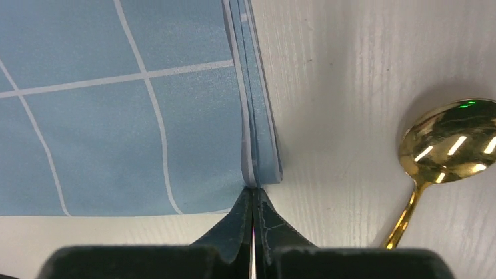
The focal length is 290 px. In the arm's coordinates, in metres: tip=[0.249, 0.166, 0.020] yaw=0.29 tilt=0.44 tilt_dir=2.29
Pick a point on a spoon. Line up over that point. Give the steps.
Spoon: at (460, 137)
Going straight down, the gripper lands at: (256, 184)
Offset right in the image ≈ 0.083 m
Offset up in the image ≈ 0.042 m
Image right, in the arm's axes = (cos(yaw), sin(yaw)) = (cos(0.29), sin(0.29)) = (0.958, 0.286)
Image up, in the arm's axes = (-sin(yaw), cos(yaw)) = (-0.286, 0.958)
Move = offset right · image right + offset up · image up = 0.083 · (0.958, 0.286) + 0.042 · (-0.286, 0.958) = (0.068, 0.064) m
Target = tip + move = (0.249, 0.166) + (0.068, 0.064) = (0.317, 0.230) m
Length of the move = √(0.068² + 0.064²) = 0.093 m
Lined up already (within 0.02 m)? 0.093 ≥ 0.02, so no
